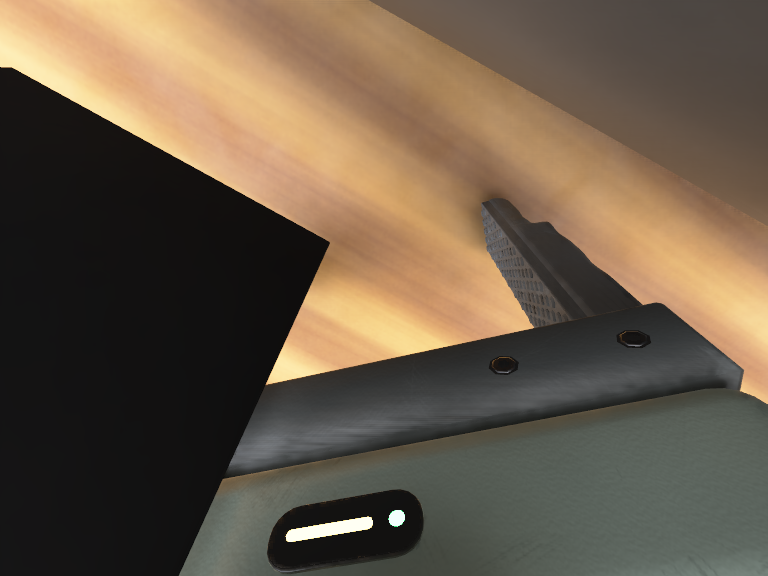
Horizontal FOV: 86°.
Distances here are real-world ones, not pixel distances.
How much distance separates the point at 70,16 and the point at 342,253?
0.134 meters

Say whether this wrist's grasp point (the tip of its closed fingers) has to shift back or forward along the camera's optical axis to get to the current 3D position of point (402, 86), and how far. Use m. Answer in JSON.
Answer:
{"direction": "back", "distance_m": 0.029}

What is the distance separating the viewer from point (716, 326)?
0.647ft

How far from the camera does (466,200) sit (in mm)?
175

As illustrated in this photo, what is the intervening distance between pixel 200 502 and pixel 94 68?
178mm

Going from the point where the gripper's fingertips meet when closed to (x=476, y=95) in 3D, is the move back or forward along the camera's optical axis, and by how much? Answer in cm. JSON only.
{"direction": "back", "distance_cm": 2.9}

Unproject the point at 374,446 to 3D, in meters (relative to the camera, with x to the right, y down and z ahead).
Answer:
(-0.001, 0.024, 0.061)

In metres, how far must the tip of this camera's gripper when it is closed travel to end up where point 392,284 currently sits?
0.019

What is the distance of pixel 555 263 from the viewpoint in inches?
4.44

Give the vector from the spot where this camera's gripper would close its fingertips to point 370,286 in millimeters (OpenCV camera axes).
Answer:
(-7, 16, 13)

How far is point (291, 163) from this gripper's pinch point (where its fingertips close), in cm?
5.5

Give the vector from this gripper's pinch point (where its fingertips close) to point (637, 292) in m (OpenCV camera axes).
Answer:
(0.118, 0.018, 0.006)

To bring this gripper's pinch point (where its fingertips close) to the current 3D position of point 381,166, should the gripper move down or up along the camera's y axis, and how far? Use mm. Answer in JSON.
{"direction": "up", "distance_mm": 34}

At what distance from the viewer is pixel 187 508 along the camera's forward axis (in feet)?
0.170

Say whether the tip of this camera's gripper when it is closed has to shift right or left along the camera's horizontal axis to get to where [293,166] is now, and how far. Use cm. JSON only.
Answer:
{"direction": "left", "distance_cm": 3.8}

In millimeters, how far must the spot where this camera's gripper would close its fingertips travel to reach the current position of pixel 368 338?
51

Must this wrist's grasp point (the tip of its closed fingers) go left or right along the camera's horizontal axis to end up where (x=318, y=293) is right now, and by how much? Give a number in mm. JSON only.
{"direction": "left", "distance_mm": 32}

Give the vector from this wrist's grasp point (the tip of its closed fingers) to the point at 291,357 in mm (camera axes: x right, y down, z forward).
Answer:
(-50, 54, 36)

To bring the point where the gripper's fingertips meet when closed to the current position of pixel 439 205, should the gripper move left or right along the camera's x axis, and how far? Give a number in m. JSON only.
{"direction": "right", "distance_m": 0.024}
